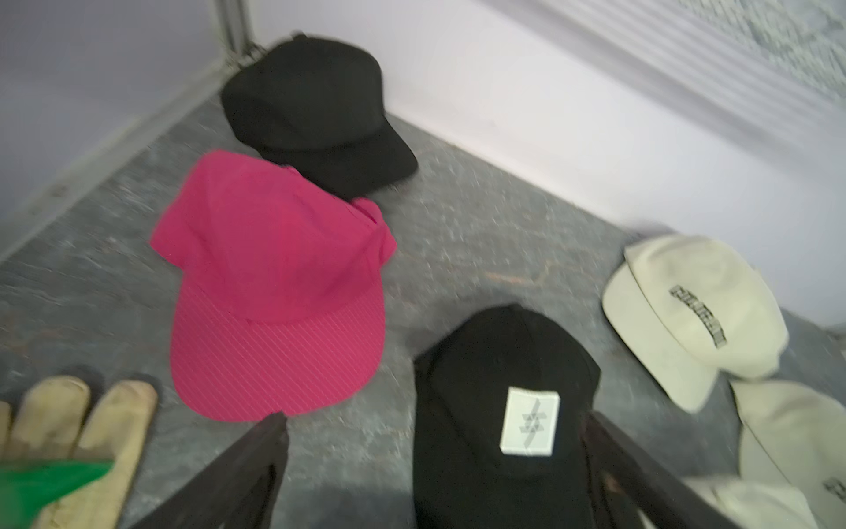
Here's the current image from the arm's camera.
1. Suppose the image is rotated 180 degrees. Which of the black baseball cap located at 304,107 or the pink cap located at 280,254 would end up nearer the top edge?
the pink cap
2. Suppose a check flags an error unless the pink cap located at 280,254 sits right of the gripper from the camera's view. Would the check pass?
no
3. Suppose a check flags an error unless the black baseball cap located at 304,107 sits left of the gripper from the camera's view. Would the check pass?
yes
4. Would the pink cap located at 280,254 sit on the right once the photo is rotated through 180 degrees?
yes
